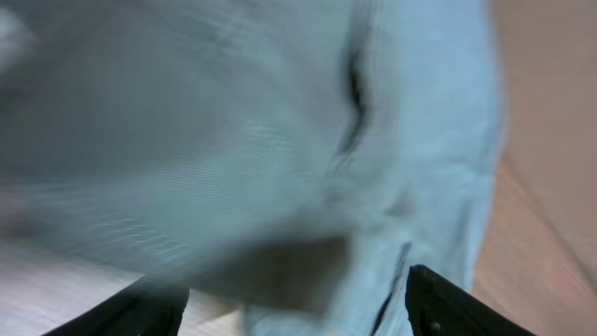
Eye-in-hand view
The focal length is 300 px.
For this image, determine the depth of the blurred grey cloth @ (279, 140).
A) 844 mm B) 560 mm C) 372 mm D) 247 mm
D) 247 mm

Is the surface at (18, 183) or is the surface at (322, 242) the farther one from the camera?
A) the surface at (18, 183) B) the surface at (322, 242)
B) the surface at (322, 242)

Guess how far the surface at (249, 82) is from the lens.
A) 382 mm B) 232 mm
B) 232 mm

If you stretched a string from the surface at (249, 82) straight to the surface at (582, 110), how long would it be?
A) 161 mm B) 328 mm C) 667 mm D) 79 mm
B) 328 mm

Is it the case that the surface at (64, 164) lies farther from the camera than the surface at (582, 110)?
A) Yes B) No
B) No

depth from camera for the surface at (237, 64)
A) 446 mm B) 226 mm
B) 226 mm

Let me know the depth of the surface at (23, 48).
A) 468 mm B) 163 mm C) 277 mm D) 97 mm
B) 163 mm

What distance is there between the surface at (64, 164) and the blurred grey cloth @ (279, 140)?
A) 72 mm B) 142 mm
B) 142 mm

